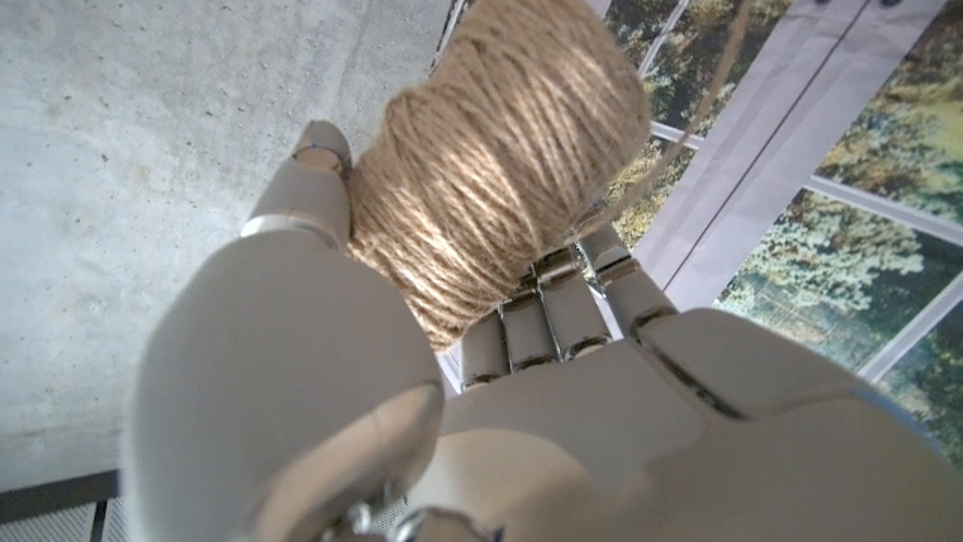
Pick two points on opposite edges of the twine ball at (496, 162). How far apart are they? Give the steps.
Physical size ≈ 5.9 cm
Edge pixels: (409, 87), (571, 228)
Size in pixels = √((571 − 409)² + (228 − 87)²) = 215 px
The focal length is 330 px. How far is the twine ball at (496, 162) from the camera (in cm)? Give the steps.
Distance from the camera = focal length × physical size ÷ size in pixels = 330 × 5.9 ÷ 215 = 9.1 cm
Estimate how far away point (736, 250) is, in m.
0.344
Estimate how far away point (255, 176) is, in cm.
78.1
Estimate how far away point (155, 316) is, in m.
0.815
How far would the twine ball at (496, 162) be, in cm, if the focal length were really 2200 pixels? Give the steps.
Distance from the camera = focal length × physical size ÷ size in pixels = 2200 × 5.9 ÷ 215 = 60.4 cm
